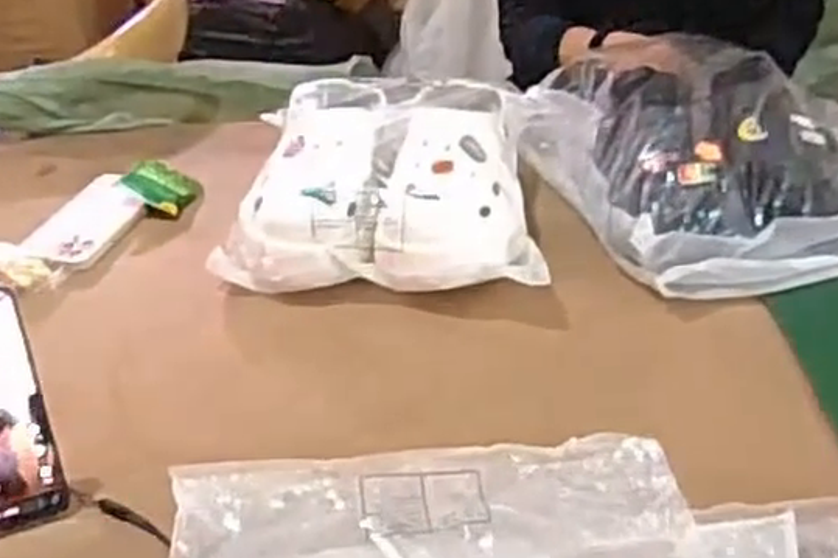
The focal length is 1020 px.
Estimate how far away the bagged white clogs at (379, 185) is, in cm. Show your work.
Edges: (208, 263), (547, 265)
True size ≈ 31.2 cm
Apparent size = √((547 − 208)² + (265 − 263)²) = 339 px
Distance from the camera = focal length × true size / apparent size = 1020 × 31.2 / 339 = 93.9 cm
